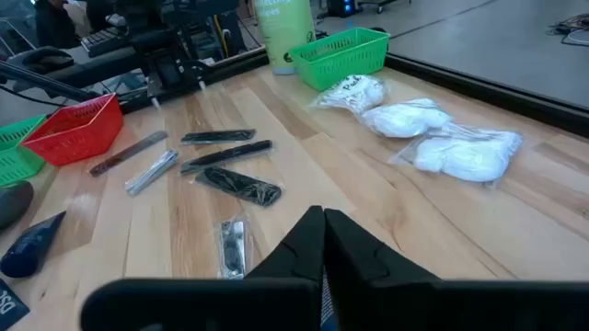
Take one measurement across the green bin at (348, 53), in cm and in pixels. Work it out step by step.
Physical size ≈ 15.9 cm
Edges: (298, 72), (387, 42)
Apparent size = sqrt((387 - 298)^2 + (72 - 42)^2) = 94 px
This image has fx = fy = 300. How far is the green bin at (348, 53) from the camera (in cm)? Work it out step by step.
Distance from the camera = focal length * physical size / apparent size = 300 * 15.9 / 94 = 50.7 cm
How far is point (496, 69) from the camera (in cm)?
227.8
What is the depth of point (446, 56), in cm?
268.4
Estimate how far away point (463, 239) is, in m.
0.228
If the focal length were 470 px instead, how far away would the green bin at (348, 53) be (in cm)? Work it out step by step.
Distance from the camera = focal length * physical size / apparent size = 470 * 15.9 / 94 = 79.5 cm
